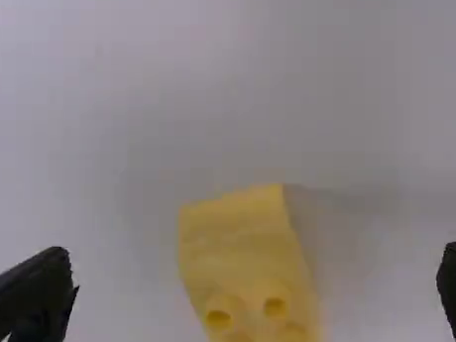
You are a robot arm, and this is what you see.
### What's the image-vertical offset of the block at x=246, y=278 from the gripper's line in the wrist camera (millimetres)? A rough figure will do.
Down 9 millimeters.

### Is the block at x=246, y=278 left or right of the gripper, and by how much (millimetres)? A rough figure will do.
Left 3 millimeters.

